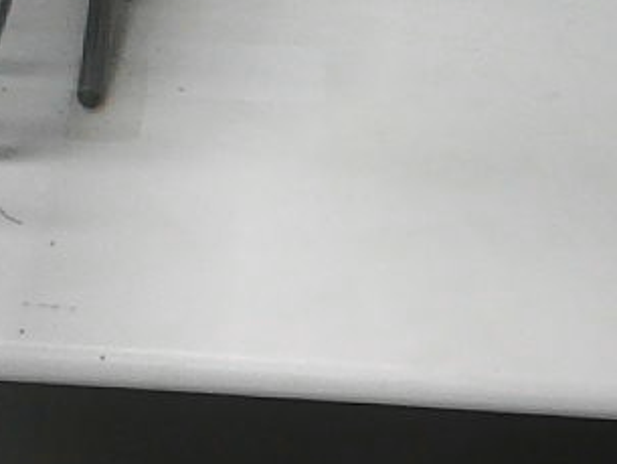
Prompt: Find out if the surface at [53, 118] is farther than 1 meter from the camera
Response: No.

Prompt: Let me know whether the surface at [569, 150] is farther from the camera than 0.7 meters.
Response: No.

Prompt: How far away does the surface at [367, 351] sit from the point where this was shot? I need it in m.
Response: 0.371 meters.

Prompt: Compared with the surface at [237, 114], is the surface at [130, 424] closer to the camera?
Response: No.

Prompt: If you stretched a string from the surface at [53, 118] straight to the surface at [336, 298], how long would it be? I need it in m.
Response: 0.141 meters.

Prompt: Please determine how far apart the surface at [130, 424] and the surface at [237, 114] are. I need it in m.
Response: 0.659 meters.

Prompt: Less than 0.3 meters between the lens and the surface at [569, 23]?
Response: No.

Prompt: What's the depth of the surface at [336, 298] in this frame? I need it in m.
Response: 0.381 meters.

